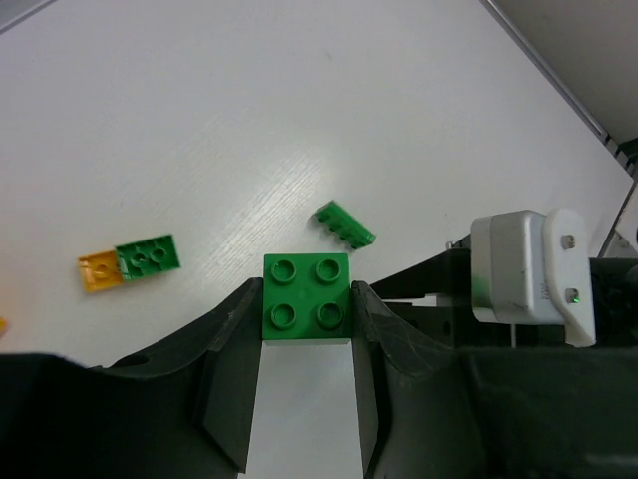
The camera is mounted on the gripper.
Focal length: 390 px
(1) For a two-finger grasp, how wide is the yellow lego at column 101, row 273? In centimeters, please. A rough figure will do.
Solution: roughly 3 centimeters
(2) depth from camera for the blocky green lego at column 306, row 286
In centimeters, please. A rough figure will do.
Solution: roughly 14 centimeters
